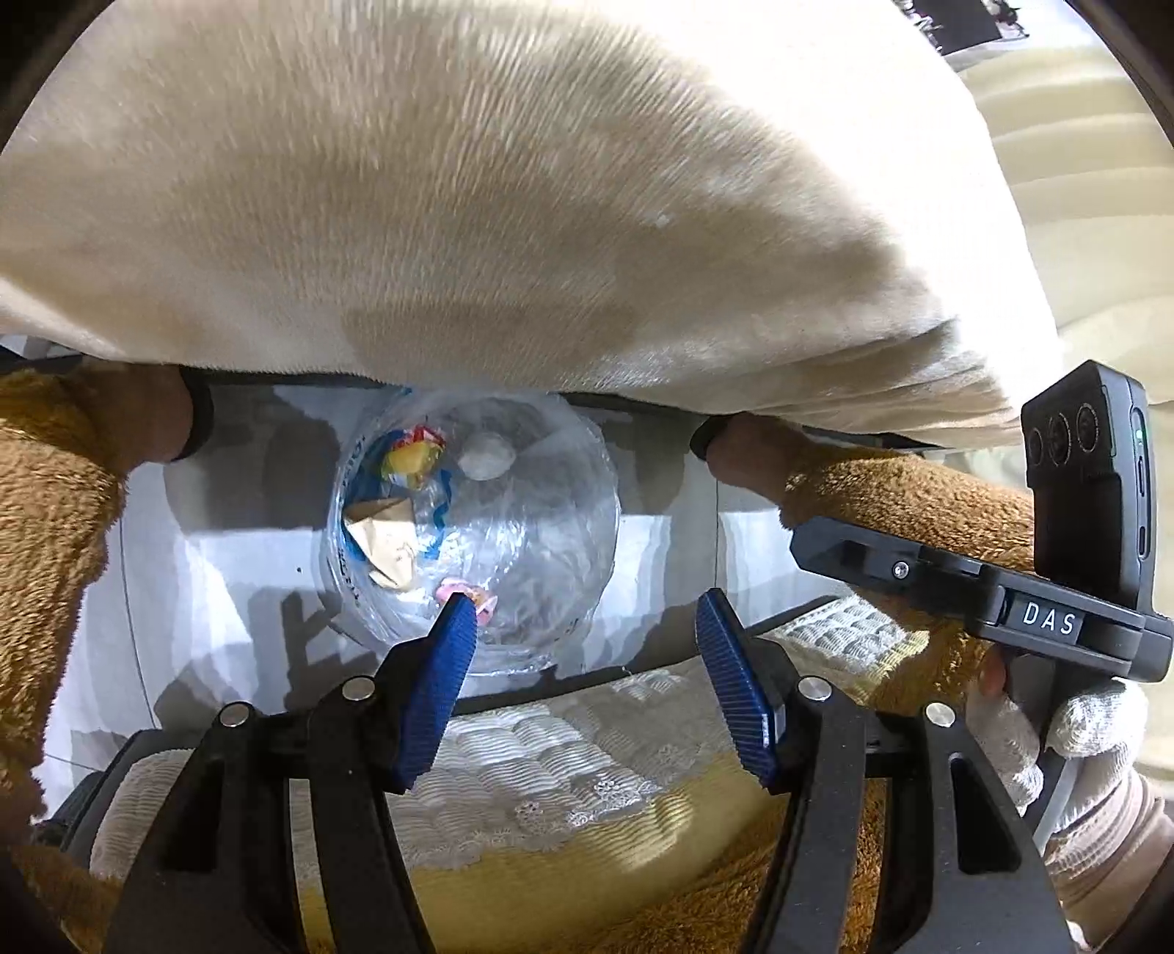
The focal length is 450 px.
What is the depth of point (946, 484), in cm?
29.8
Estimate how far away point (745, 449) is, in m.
0.50
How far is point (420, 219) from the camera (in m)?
0.07
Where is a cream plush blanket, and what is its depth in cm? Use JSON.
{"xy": [476, 206], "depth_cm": 7.3}
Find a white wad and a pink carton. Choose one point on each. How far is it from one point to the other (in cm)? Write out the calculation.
White wad: at (485, 455), depth ≈ 45.7 cm
Pink carton: at (487, 609), depth ≈ 43.6 cm
Difference in the image plane ≈ 15.5 cm
Depth difference = 45.7 - 43.6 = 2.1 cm
Total distance = sqrt(difference in the image plane^2 + depth difference^2) = sqrt(15.5^2 + 2.1^2) = 15.6 cm
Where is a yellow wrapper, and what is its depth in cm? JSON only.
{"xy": [412, 457], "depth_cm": 42.8}
